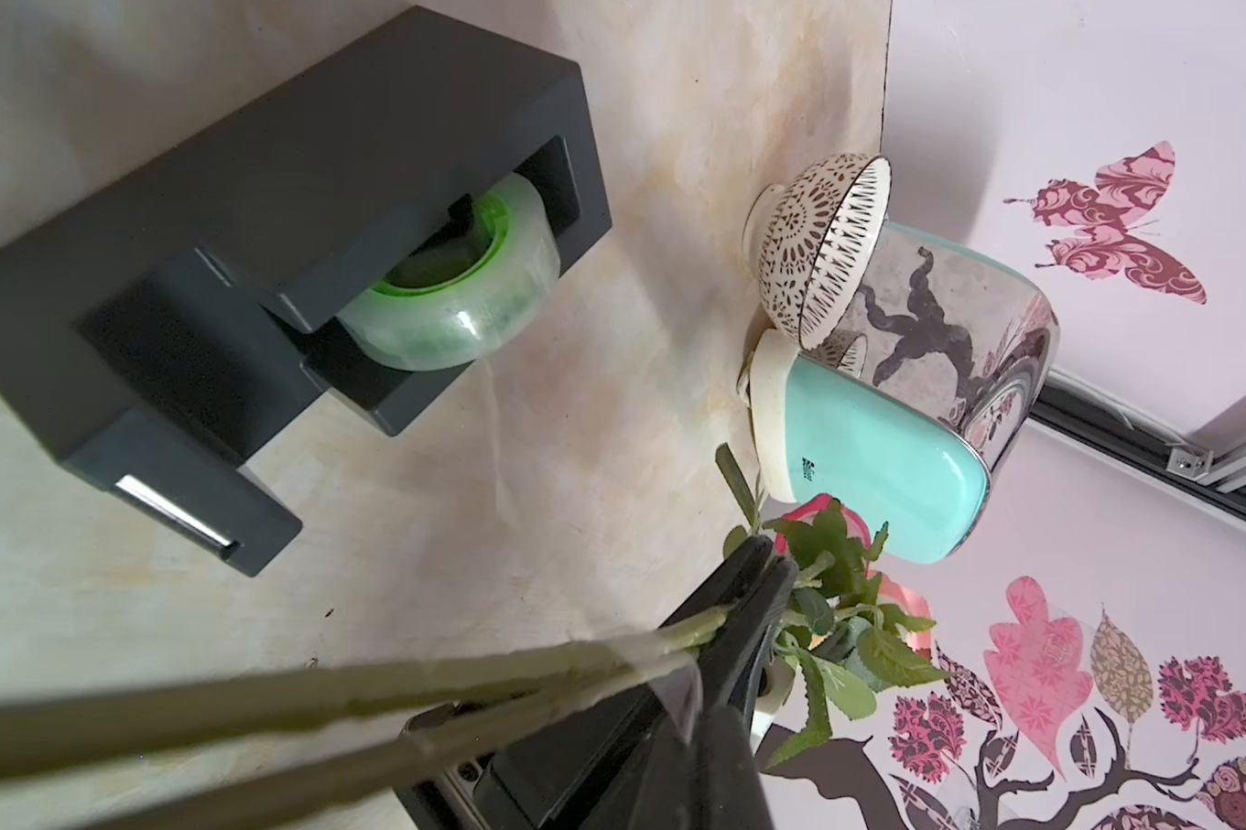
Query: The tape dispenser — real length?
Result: 0.112 m or so.
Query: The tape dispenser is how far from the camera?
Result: About 0.108 m from the camera.
